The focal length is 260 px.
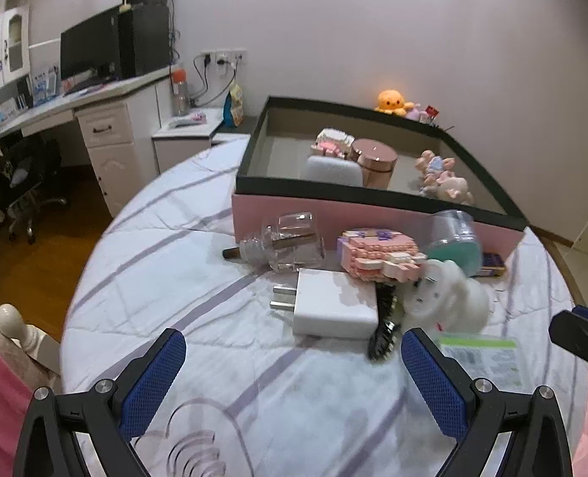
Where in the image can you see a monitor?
[90, 53]

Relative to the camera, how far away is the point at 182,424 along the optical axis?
0.320 ft

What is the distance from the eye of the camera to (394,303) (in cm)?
15.6

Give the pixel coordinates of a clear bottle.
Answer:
(285, 241)

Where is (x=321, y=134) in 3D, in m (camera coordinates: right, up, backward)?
(0.034, 0.130, -0.306)

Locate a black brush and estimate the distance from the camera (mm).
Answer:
(384,328), 145 mm

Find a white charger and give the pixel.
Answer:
(331, 303)

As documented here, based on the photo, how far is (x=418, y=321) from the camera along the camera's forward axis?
0.138 m

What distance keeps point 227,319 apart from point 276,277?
0.045 metres

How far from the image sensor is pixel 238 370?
0.125m

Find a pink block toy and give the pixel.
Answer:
[378,252]

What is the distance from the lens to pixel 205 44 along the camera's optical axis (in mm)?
1017

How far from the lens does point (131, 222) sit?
20.1 cm

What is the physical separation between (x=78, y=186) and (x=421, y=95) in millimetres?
2311

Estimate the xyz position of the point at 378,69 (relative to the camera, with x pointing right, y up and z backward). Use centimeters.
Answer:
(43.2, 87.0, -108.2)

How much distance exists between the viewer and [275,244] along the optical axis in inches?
6.82

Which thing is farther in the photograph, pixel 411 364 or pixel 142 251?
pixel 142 251

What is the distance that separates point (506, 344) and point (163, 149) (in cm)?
128.8

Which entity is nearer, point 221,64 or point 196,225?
point 196,225

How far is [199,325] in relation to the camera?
0.142 meters

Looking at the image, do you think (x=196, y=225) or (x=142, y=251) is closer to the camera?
(x=142, y=251)

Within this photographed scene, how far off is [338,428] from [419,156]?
0.384m
